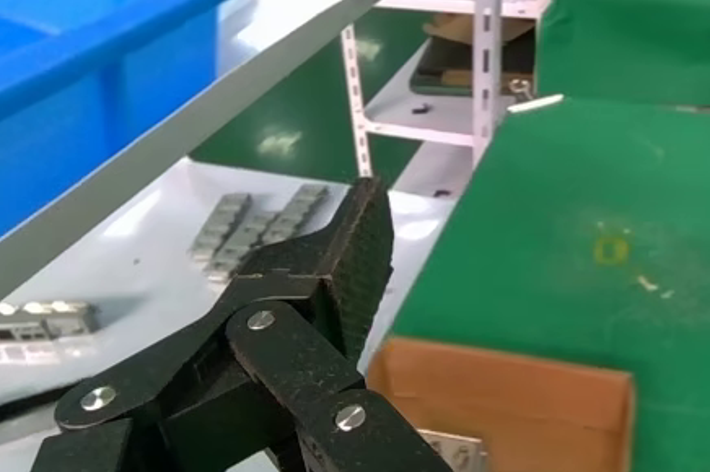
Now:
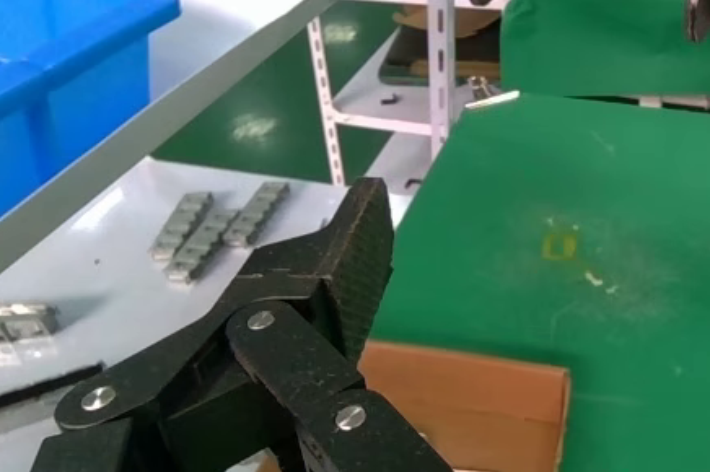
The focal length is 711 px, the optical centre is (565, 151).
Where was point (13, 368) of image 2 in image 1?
[53, 366]
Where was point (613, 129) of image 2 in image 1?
[661, 133]
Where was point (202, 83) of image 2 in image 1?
[268, 62]
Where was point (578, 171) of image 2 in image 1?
[627, 175]
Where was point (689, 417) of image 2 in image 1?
out of view
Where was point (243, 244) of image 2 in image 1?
hidden
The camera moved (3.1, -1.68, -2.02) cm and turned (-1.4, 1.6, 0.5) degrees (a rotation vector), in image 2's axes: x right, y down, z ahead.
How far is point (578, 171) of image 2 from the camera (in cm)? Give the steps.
Match in image 1: (627, 175)
Lens distortion: small
With the camera's turn undone = (627, 175) rotated by (1.4, -1.6, -0.5) degrees = (607, 157)
Shift in x = 607 - 578 = 29 px
Pixels from centre = 607 - 565 = 42 px
Depth = (focal length * move right - pixels from centre * move ahead) / shift = (711 * 3.1 - 42 * (-2.02)) / 29 = (2204.1 - (-84.84)) / 29 = 2288.94 / 29 = 78.9 cm
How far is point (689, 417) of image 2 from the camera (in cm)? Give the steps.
Match in image 1: out of view, so can't triangulate
Depth by eye: about 53.8 cm
